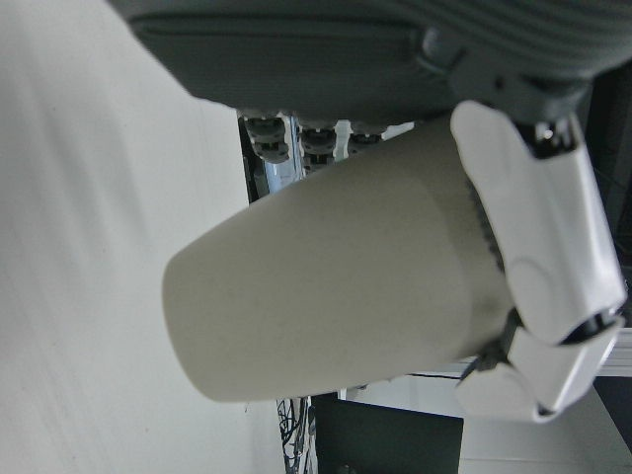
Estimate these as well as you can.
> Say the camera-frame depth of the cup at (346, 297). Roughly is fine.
0.11 meters
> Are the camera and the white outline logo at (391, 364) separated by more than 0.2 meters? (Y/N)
not in the image
